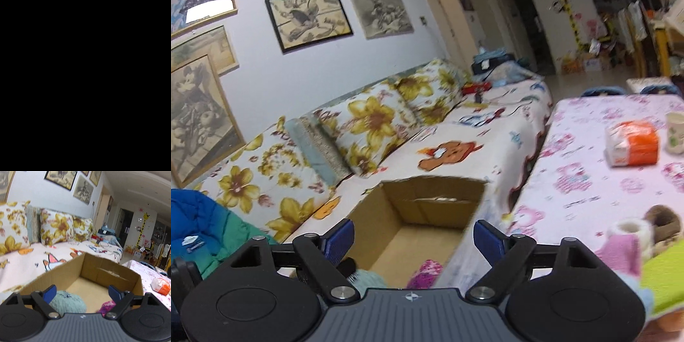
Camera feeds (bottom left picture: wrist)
**Looking at this photo, what's the depth of the sofa seat located at (21, 265)? In cm, please.**
43.1

**Looking at this photo, what's the depth of the open box located at (109, 275)? In cm, please.**
29.4

**Looking at this photo, what's the depth of the point at (147, 256)? In cm, please.**
341.0

**Looking at this photo, what's the depth of the point at (81, 238)? In cm, please.**
129.7

**Looking at this photo, what's the depth of the point at (143, 268)? In cm, please.**
73.8

**Looking at this photo, what's the depth of the point at (22, 216)? In cm, please.**
54.0

**From where the camera is, is the point at (106, 212) the more distant one compared to the point at (6, 259)? True or false?**
True.

